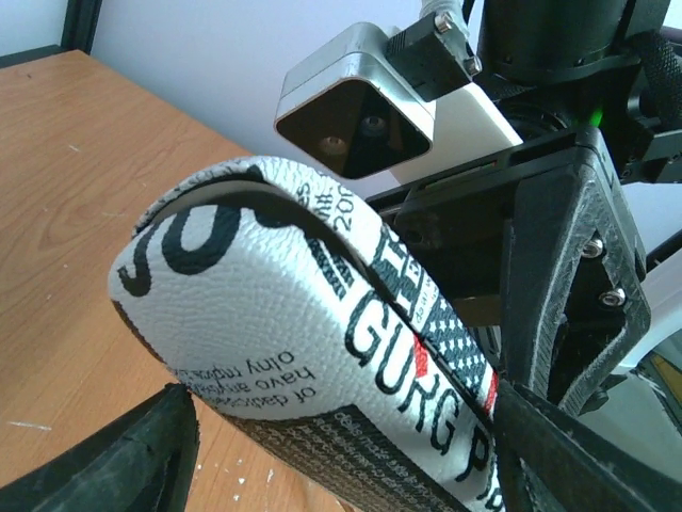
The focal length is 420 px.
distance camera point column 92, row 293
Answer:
Depth: 353 millimeters.
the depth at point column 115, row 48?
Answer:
Looks like 639 millimeters.
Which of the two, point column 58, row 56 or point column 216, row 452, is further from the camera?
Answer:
Point column 58, row 56 is further away.
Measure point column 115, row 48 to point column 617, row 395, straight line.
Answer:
About 1060 millimeters apart.
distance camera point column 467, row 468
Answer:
It's 83 millimeters away.
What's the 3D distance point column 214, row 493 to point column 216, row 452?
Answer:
I get 29 millimeters.
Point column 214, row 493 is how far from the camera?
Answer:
Close to 296 millimeters.
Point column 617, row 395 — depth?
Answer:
It's 779 millimeters away.
